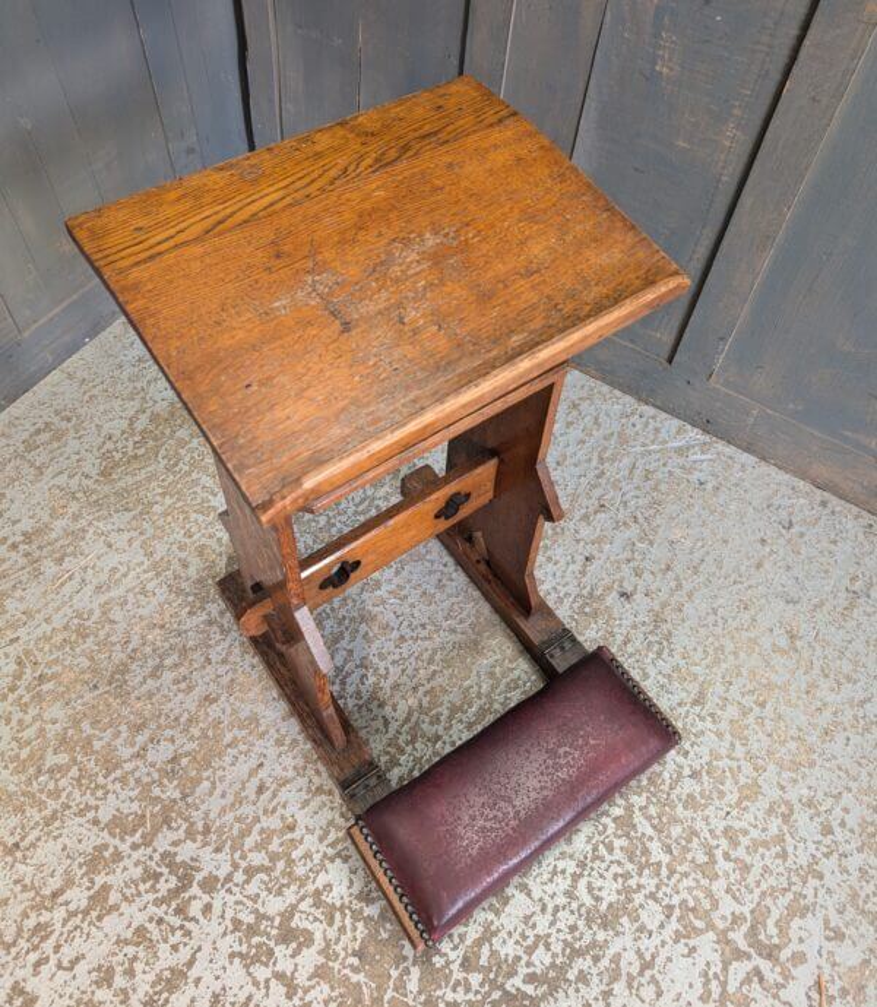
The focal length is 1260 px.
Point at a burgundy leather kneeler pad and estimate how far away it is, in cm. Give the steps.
Pixel: (515, 791)
Opposite edges: (395, 884), (643, 692)
Size in the image = √((643 - 395)² + (884 - 692)²) = 314 px
True size ≈ 41.4 cm
Distance = focal length × true size / size in the image = 1260 × 41.4 / 314 = 166.1 cm
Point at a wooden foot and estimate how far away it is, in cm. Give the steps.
Pixel: (335, 760)
Opposite edges: (224, 579), (373, 801)
Size in the image = √((373 - 224)² + (801 - 579)²) = 267 px
True size ≈ 37.1 cm
Distance = focal length × true size / size in the image = 1260 × 37.1 / 267 = 175.1 cm
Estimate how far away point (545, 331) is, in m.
1.31
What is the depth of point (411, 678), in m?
1.88
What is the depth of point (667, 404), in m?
2.20
